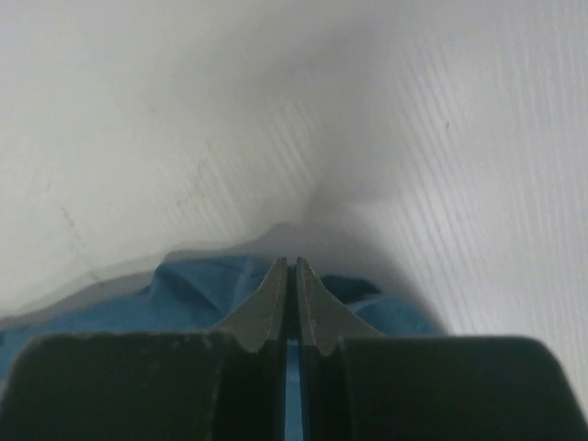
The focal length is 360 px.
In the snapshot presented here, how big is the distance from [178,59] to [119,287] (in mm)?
141

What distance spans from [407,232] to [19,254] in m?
0.239

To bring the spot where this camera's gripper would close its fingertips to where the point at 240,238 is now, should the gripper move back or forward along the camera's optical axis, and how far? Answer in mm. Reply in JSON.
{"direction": "forward", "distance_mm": 35}

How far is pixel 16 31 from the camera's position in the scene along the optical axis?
0.543 feet

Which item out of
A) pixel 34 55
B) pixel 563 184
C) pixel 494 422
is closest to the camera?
pixel 494 422

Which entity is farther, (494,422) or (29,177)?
(29,177)

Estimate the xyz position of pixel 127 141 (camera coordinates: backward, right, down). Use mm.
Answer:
(-174, -80, -39)

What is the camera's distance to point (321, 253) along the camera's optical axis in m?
0.178

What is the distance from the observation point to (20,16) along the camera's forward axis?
0.162 meters

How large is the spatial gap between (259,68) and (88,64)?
8.2 cm

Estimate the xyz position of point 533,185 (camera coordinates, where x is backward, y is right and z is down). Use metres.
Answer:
(-0.147, 0.102, -0.014)

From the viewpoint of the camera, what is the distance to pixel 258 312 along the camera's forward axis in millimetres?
88

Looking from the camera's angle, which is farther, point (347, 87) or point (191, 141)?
point (191, 141)

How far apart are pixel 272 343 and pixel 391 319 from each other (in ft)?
0.405

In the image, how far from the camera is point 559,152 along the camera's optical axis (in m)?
0.140

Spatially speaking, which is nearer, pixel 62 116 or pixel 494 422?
pixel 494 422

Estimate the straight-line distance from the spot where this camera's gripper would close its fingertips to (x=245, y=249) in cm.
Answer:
4.3

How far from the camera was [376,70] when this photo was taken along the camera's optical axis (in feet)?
0.461

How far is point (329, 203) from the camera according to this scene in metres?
0.167

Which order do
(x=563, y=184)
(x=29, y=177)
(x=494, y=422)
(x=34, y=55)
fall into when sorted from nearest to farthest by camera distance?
(x=494, y=422) → (x=563, y=184) → (x=34, y=55) → (x=29, y=177)

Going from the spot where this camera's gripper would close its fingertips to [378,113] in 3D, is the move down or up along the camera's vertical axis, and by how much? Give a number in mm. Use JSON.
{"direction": "up", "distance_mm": 62}

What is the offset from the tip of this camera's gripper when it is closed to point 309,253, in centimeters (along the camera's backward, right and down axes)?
(-3.0, 1.0, -0.1)

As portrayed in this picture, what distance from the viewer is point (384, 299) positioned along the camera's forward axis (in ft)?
0.569

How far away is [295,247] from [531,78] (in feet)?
0.397

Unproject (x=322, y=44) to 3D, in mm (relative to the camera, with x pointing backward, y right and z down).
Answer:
(-141, 12, -70)

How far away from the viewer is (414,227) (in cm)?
16.4

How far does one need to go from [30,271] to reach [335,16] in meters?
0.239
